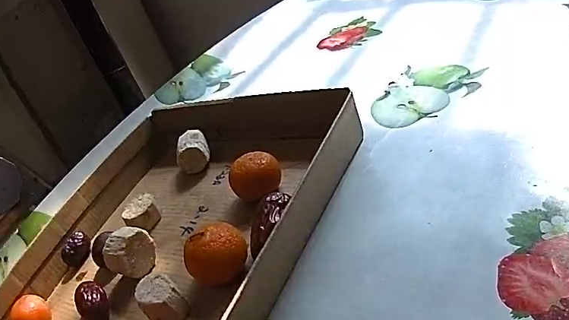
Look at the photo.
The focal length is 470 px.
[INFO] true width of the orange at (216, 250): 35 millimeters
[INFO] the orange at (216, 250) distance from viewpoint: 237 millimeters
